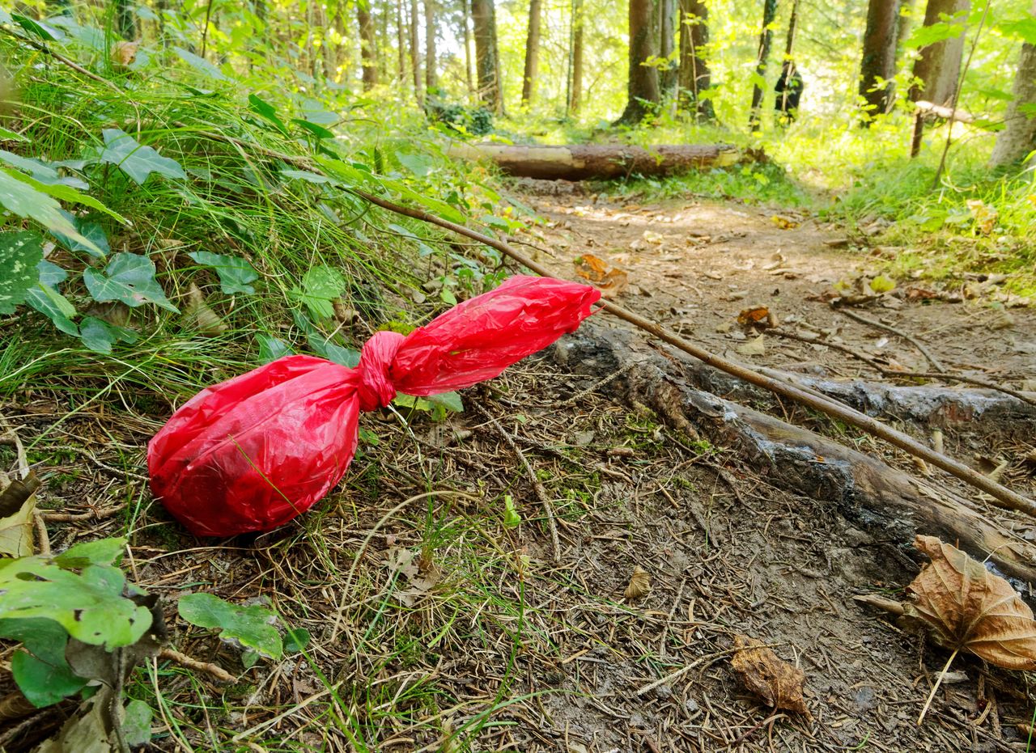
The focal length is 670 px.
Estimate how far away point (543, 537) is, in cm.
34.4
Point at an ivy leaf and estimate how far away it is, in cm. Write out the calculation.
Pixel: (234, 622)
Opposite edges: (180, 600), (283, 646)
Span in pixels = √((283 − 180)² + (646 − 600)²) = 113 px
True span ≈ 3.9 cm
Depth = focal length × true span / span in pixels = 670 × 3.9 / 113 = 23.1 cm
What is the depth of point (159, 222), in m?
0.38
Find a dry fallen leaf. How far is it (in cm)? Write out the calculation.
Pixel: (769, 675)
Opposite edges: (733, 642), (809, 713)
Span in pixels = √((809 − 733)² + (713 − 642)²) = 104 px
True span ≈ 4.5 cm
Depth = focal length × true span / span in pixels = 670 × 4.5 / 104 = 29.0 cm
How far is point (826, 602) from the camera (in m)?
0.34
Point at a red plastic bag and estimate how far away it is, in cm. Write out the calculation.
Pixel: (321, 407)
Opposite edges: (156, 494), (588, 286)
Span in pixels = √((588 − 156)² + (494 − 286)²) = 479 px
True span ≈ 21.0 cm
Depth = focal length × true span / span in pixels = 670 × 21.0 / 479 = 29.4 cm
